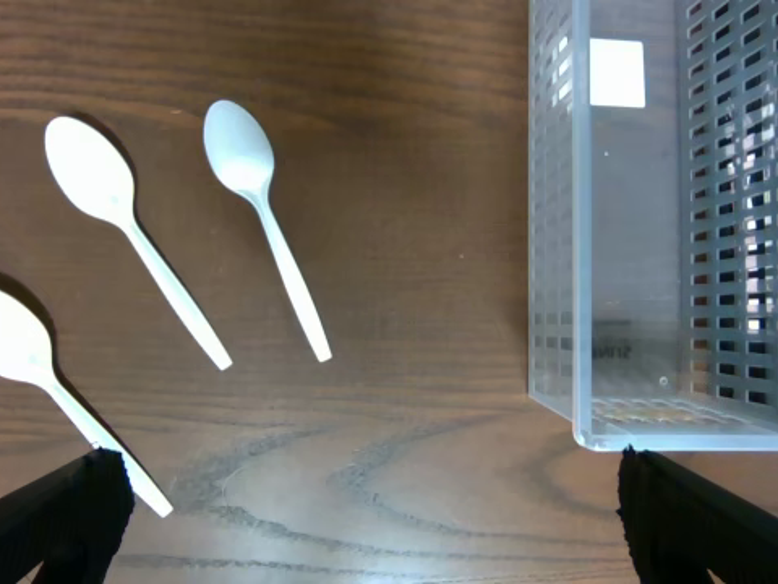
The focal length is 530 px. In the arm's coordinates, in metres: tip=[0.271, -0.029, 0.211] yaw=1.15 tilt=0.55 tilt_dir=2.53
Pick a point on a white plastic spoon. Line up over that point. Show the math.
White plastic spoon: pixel (2, 333)
Spot straight below the gripper: (323, 379)
Gap right in the image ≈ -0.178 m
Gap up in the image ≈ 0.026 m
Image right, in the arm's axes = (cos(yaw), sin(yaw)) = (cos(1.15), sin(1.15)) = (0.408, 0.913)
Image up, in the arm's axes = (-sin(yaw), cos(yaw)) = (-0.913, 0.408)
Move = gap right × image right + gap up × image up = -0.178 × (0.408, 0.913) + 0.026 × (-0.913, 0.408) = (-0.096, -0.152) m
New position = tip + move = (0.271, -0.029) + (-0.096, -0.152) = (0.175, -0.181) m
Distance to move = √((-0.096)² + (-0.152)²) = 0.180 m
Lined up to begin with (within 0.02 m)? 0.180 ≥ 0.02, so no
